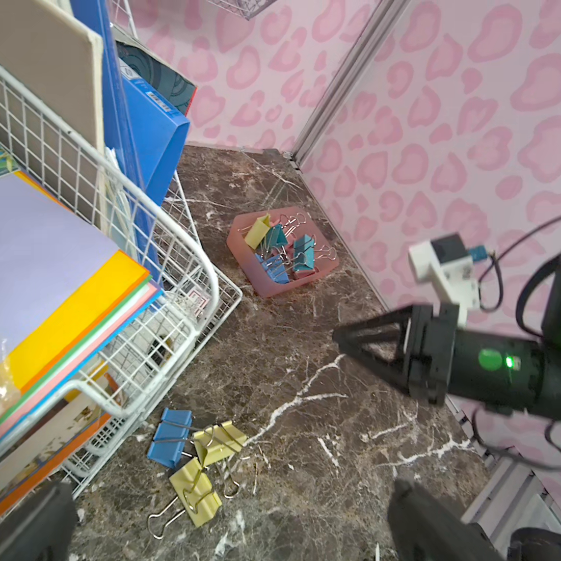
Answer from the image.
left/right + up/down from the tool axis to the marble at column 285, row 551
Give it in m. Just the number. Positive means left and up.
[-0.056, -0.285]

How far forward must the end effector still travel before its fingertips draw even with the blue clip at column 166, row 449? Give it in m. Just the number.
0.182

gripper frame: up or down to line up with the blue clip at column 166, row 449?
down

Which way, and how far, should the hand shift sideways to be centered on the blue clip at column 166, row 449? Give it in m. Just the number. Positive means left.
0.065

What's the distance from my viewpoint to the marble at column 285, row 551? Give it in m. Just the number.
0.354

